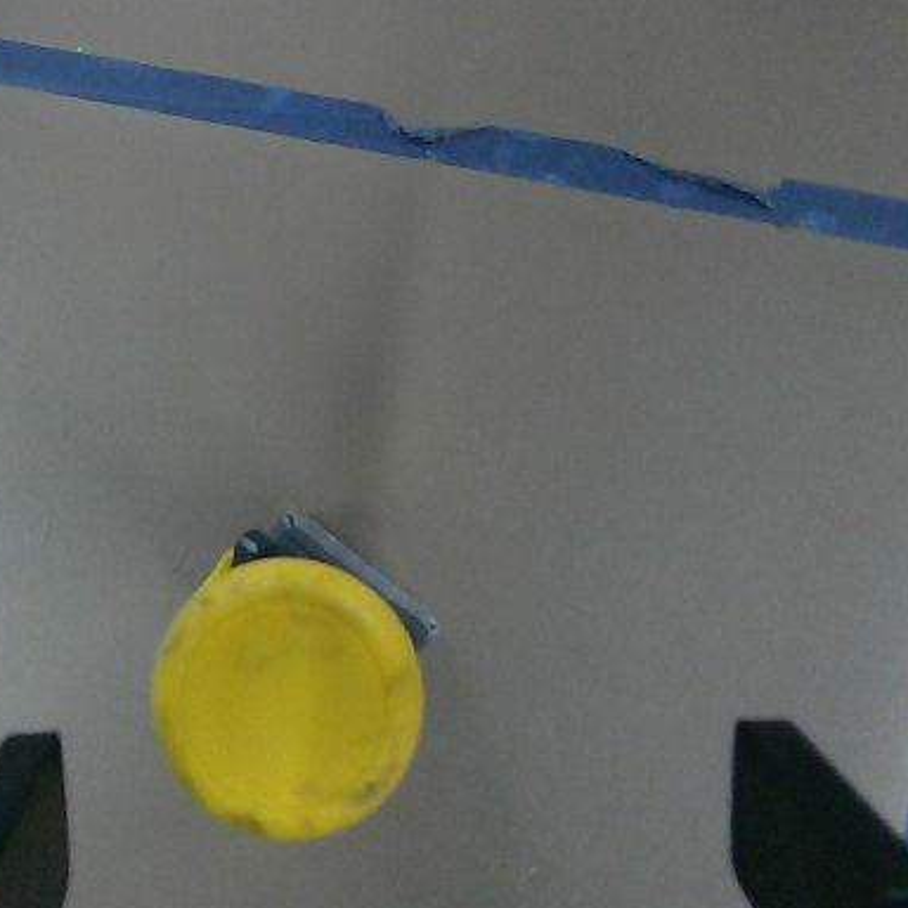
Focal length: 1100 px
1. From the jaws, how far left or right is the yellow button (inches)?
Left by 0.6 inches.
